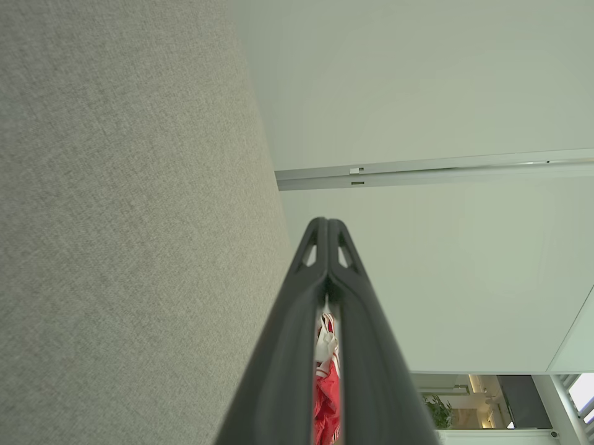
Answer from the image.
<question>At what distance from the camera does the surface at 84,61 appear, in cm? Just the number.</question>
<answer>14.6</answer>
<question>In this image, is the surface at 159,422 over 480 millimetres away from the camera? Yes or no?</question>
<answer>no</answer>
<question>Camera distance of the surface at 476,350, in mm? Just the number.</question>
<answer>1113</answer>
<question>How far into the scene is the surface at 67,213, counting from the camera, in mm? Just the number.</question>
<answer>140</answer>
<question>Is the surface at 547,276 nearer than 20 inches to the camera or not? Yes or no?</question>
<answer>no</answer>
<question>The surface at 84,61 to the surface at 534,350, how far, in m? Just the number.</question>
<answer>1.456</answer>
